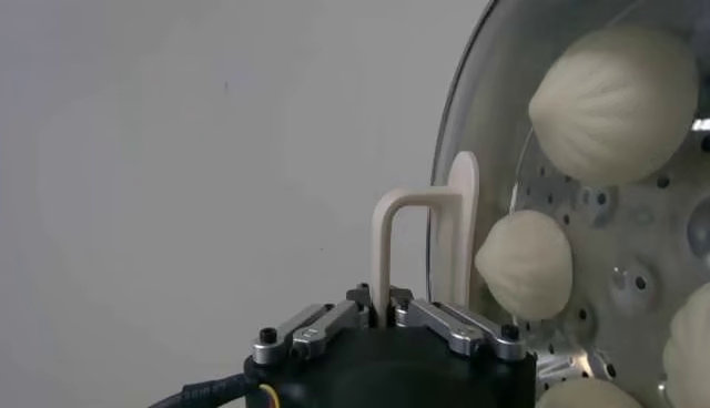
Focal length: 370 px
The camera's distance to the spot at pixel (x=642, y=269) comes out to 7 in.
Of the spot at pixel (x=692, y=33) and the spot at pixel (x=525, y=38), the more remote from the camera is the spot at pixel (x=525, y=38).
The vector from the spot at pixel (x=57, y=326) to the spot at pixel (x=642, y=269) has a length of 27 in.
